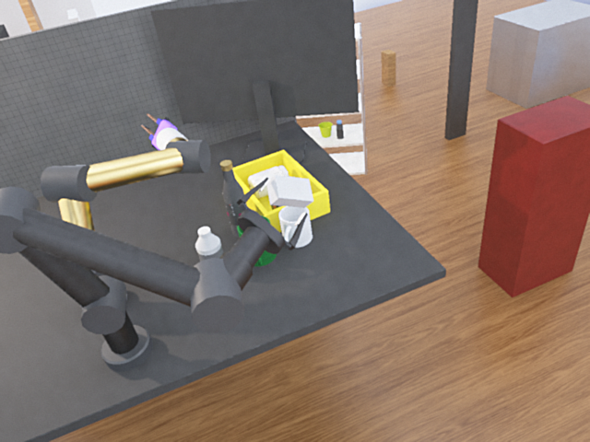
Distance of the mug @ 289,226 from the lens? Report lengths in centimeters.
It's roughly 132 cm from the lens.
Length of the straight line joining the block @ 289,191 and the spot at 162,164? Report lengths in centimeters.
It comes to 40 cm.
Calculate the distance from the bottle @ 231,194 to the monitor @ 261,63. Report lengths in centimeters.
I get 49 cm.
I need to know: is the block @ 289,191 over 70 cm from the camera? Write 1 for yes and 0 for no.
1
Let me know the depth of the monitor @ 261,63. Report lengths in centimeters.
About 159 cm from the camera.
